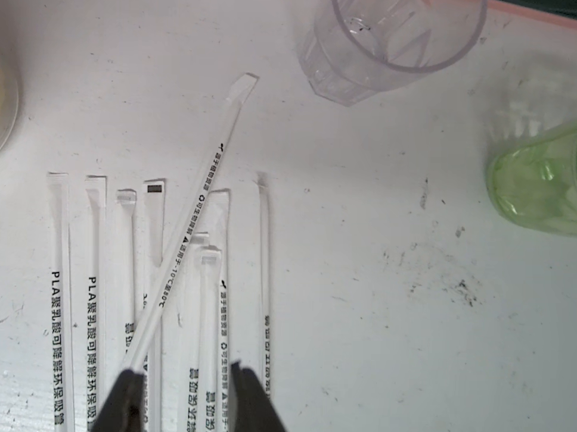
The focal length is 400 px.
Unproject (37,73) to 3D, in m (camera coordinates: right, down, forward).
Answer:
(-0.182, -0.097, 0.251)

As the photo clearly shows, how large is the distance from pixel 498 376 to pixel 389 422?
8.0 centimetres

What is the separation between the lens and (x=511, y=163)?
31.3 centimetres

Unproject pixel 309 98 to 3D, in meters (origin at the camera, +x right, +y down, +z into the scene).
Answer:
(0.014, -0.082, 0.305)

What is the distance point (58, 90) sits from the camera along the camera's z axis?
10.03 inches

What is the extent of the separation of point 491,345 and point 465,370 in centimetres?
2.4

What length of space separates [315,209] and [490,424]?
0.171 metres

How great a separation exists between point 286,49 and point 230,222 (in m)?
0.129

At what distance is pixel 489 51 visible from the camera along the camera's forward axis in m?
0.344

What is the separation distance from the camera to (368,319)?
1.014 feet

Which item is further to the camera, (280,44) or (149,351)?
(280,44)

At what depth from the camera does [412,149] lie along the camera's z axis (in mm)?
324

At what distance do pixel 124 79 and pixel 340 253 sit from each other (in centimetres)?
19.4

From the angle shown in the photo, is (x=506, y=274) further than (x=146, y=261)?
Yes

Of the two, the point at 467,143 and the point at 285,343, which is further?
the point at 467,143

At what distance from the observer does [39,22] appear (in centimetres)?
25.2

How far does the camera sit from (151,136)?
273 millimetres

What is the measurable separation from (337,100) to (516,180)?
12.1 centimetres

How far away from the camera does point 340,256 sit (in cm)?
30.6

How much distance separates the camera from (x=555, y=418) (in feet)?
1.114

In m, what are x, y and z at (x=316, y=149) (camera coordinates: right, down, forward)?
(0.018, -0.047, 0.305)
